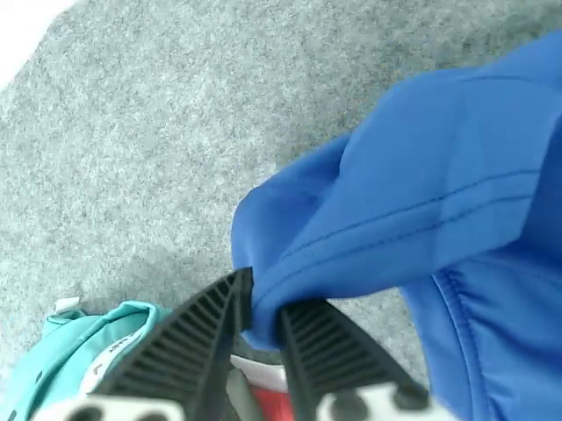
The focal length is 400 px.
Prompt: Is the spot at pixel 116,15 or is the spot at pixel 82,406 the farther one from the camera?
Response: spot at pixel 116,15

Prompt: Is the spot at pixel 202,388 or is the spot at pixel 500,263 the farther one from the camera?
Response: spot at pixel 500,263

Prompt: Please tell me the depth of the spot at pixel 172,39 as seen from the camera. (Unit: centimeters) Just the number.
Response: 25.3

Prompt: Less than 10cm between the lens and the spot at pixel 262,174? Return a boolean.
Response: false

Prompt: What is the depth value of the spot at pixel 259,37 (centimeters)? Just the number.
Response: 23.3

